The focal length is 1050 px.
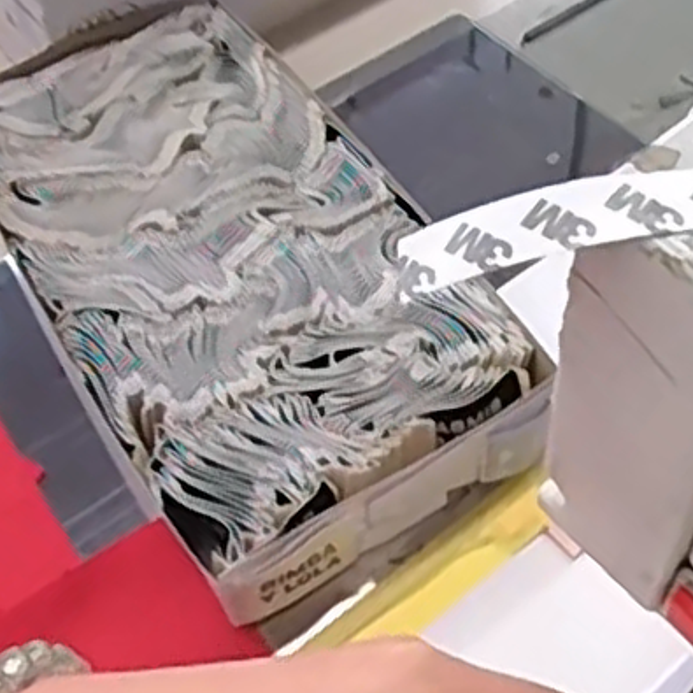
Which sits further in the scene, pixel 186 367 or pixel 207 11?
pixel 207 11

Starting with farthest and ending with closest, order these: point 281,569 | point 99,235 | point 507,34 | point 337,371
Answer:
point 507,34, point 99,235, point 337,371, point 281,569

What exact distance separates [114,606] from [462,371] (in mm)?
160

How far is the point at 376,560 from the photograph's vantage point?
0.42m

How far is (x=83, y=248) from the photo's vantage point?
1.577 ft

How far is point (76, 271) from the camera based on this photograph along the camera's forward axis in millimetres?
473

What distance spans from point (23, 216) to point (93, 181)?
1.42 inches

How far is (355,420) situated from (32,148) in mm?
228

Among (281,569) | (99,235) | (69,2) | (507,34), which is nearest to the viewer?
(281,569)

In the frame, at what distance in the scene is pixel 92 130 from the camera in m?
0.53

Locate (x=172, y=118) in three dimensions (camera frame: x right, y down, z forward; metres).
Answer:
(-0.087, -0.114, 0.523)

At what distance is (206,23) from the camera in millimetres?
571

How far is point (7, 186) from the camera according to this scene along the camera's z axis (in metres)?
0.51

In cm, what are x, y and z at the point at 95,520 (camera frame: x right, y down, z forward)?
(-10.2, 7.0, 44.1)

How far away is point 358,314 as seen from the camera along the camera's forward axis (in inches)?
17.70

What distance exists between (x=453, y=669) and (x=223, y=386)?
207mm

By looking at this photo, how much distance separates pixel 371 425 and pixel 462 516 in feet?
0.18

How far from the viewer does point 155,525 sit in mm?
423

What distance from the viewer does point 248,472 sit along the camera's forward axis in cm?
40.8

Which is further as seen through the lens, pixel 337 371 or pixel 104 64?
pixel 104 64

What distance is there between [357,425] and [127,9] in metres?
0.29

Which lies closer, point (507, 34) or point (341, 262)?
point (341, 262)

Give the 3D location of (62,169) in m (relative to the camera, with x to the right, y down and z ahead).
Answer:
(-0.137, -0.086, 0.510)
